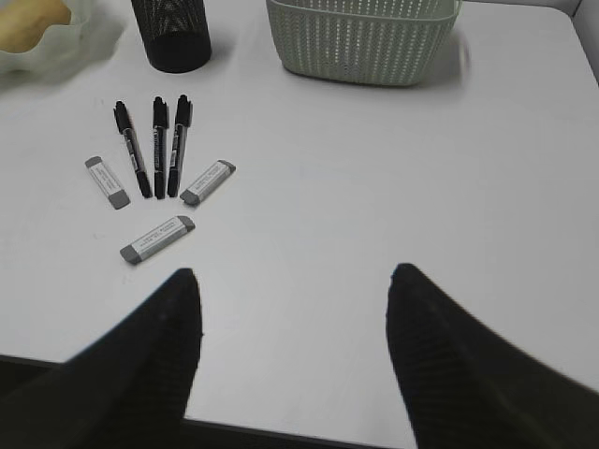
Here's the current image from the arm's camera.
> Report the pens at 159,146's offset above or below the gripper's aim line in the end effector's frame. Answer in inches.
2.3 in down
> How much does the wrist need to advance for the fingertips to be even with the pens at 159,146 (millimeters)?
Around 332 mm
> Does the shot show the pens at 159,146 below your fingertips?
No
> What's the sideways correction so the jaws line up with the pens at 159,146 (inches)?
5.0 in left
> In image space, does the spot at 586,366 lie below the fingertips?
Yes
